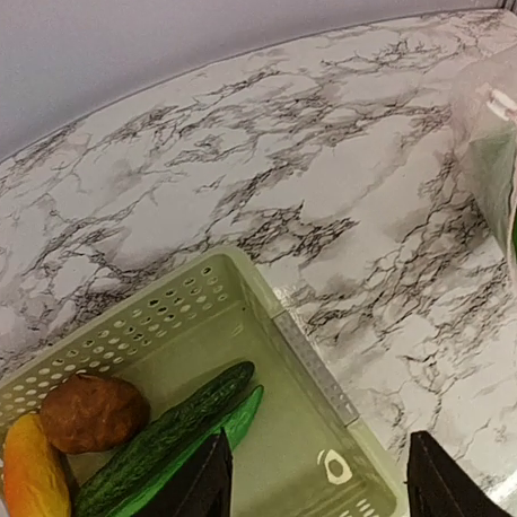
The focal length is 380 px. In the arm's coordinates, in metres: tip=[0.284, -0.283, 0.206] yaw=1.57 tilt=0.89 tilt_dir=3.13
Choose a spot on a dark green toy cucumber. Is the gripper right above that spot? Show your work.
Dark green toy cucumber: at (191, 418)
Where the gripper would land: (319, 437)
Offset right in the picture ≈ -0.094 m
Offset up in the picture ≈ 0.012 m
Picture right, in the arm's axes = (cos(yaw), sin(yaw)) = (cos(1.57), sin(1.57)) = (0.001, 1.000)
Picture up, in the arm's axes = (-sin(yaw), cos(yaw)) = (-1.000, 0.001)
Move = offset right · picture right + offset up · picture up = -0.094 · (0.001, 1.000) + 0.012 · (-1.000, 0.001) = (-0.012, -0.094) m
Goal = tip + move = (0.284, -0.283) + (-0.012, -0.094) = (0.272, -0.377) m
Distance to move = √((-0.012)² + (-0.094)²) = 0.095 m
Lined up (within 0.02 m)? 0.095 ≥ 0.02, so no
